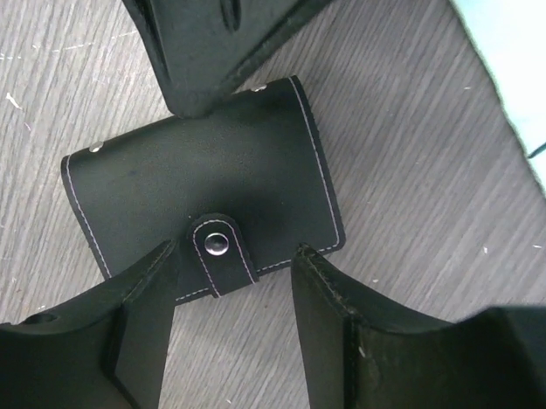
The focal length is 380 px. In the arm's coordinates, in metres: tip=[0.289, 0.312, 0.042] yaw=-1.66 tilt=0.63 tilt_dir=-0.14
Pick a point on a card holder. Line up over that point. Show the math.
Card holder: pixel (206, 190)
Going straight down, the gripper lands at: (232, 246)
Offset right in the picture ≈ -0.010 m
Offset up in the picture ≈ 0.022 m
Picture right, in the arm's axes = (cos(yaw), sin(yaw)) = (cos(-1.66), sin(-1.66)) = (-0.089, -0.996)
Picture up, in the arm's axes = (-sin(yaw), cos(yaw)) = (0.996, -0.089)
Move = offset right × picture right + offset up × picture up = -0.010 × (-0.089, -0.996) + 0.022 × (0.996, -0.089) = (0.023, 0.008) m
New position = tip + move = (0.289, 0.312) + (0.023, 0.008) = (0.312, 0.320) m
Length of the move = √(0.023² + 0.008²) = 0.024 m
Lined up before moving (within 0.02 m)? 0.024 ≥ 0.02, so no
